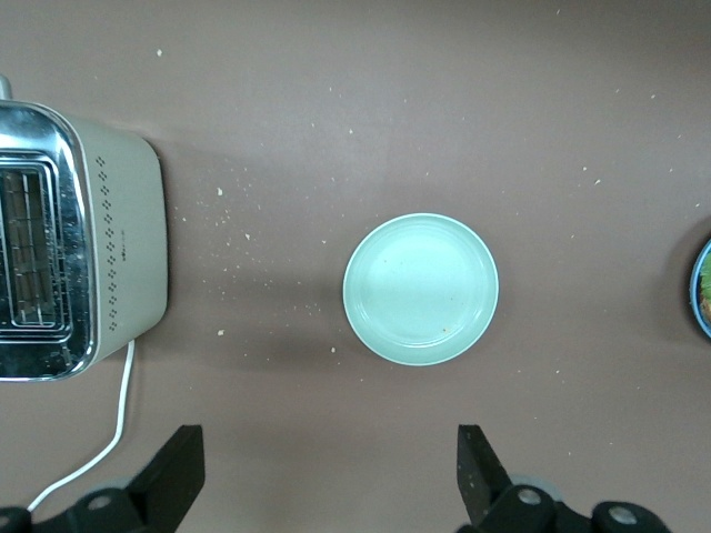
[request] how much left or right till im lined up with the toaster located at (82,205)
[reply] Best guess: 22.8 cm left.
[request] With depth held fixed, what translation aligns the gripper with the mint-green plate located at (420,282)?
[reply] Just 9.0 cm right and 1.2 cm up.
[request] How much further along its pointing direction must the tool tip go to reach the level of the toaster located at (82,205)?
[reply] 21.2 cm forward.
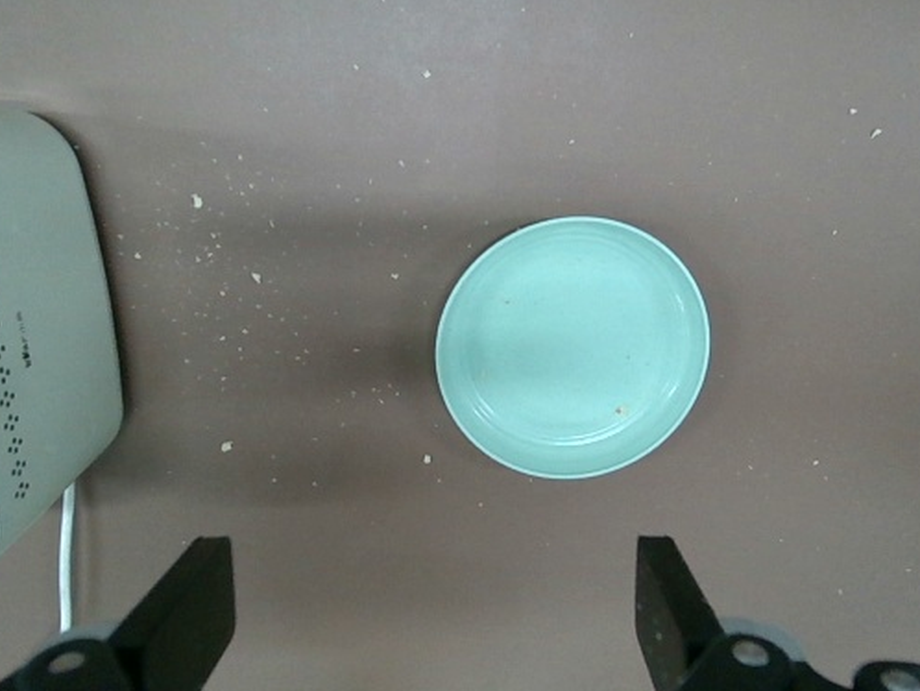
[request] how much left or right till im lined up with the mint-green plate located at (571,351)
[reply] Best guess: 7.7 cm right.
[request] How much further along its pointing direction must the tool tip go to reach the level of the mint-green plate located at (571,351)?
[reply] 36.8 cm forward.
